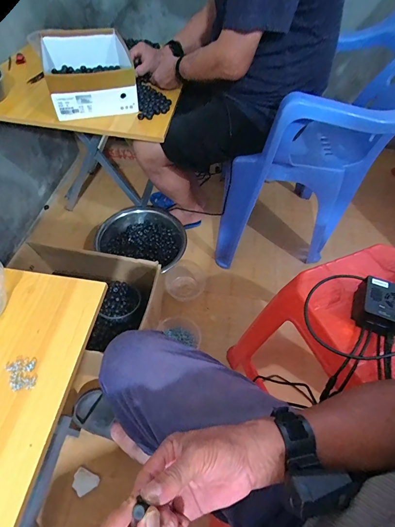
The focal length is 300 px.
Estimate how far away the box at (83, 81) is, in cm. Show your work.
Edges: (43, 75), (135, 75)
True size ≈ 24.3 cm
Apparent size = 135 − 43 = 92 px
Depth = focal length × true size / apparent size = 300 × 24.3 / 92 = 79.2 cm
